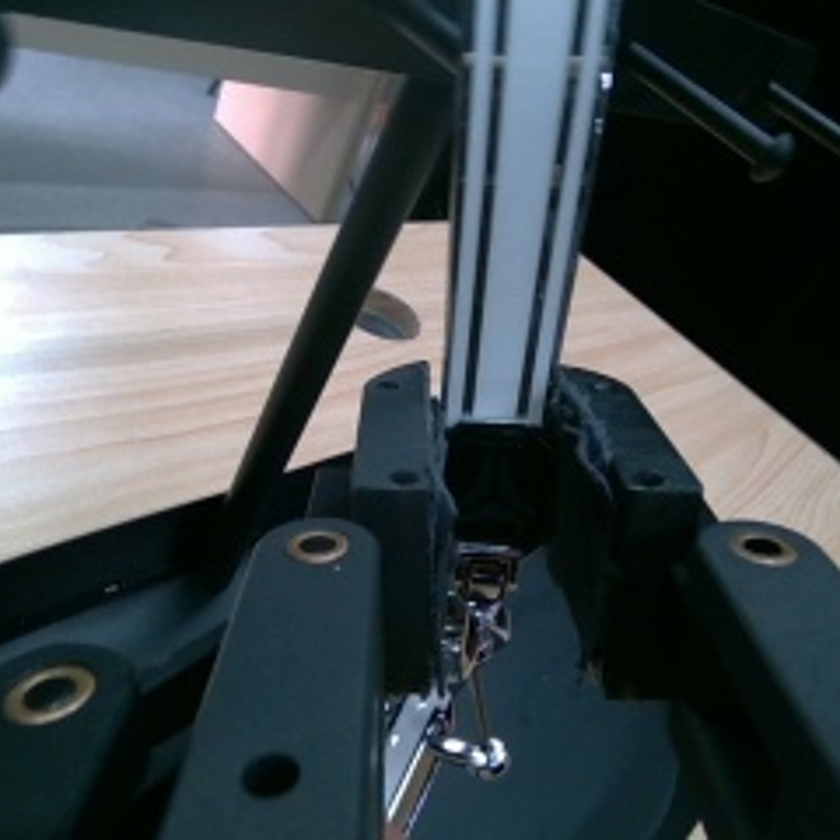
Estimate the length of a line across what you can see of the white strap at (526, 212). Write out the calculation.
Actual size ≈ 1.5 cm
Opposite edges: (454, 206), (583, 217)
Size in the image = √((583 − 454)² + (217 − 206)²) = 129 px
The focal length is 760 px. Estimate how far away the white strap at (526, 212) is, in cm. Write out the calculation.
Depth = focal length × actual size ÷ size in the image = 760 × 1.5 ÷ 129 = 8.8 cm
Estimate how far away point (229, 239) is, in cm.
41.4
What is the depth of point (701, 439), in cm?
45.5
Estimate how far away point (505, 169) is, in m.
0.088
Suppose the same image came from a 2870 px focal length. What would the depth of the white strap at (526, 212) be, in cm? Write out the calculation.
Depth = focal length × actual size ÷ size in the image = 2870 × 1.5 ÷ 129 = 33.4 cm
